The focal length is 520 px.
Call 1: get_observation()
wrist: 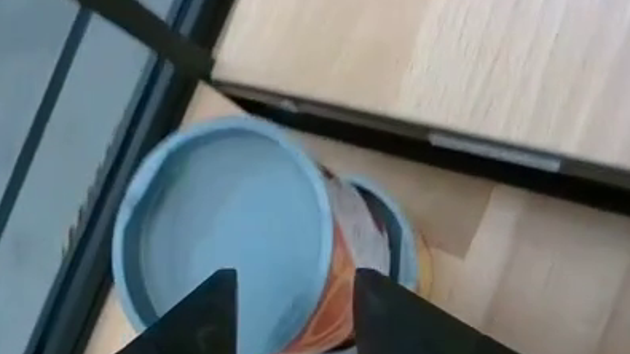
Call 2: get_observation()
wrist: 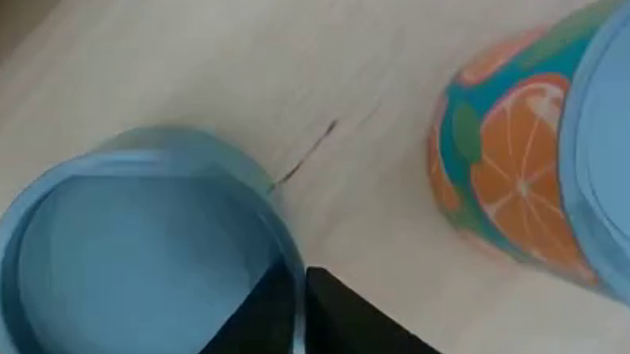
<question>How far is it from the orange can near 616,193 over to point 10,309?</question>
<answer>roughly 4.8 inches</answer>
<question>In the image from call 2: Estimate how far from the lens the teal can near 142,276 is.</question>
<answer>roughly 4.5 inches</answer>
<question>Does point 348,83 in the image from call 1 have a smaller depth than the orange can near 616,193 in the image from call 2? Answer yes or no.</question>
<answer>no</answer>
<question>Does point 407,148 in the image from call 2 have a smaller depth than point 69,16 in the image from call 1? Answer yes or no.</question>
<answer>yes</answer>
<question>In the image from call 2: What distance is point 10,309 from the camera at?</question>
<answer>roughly 4.0 inches</answer>
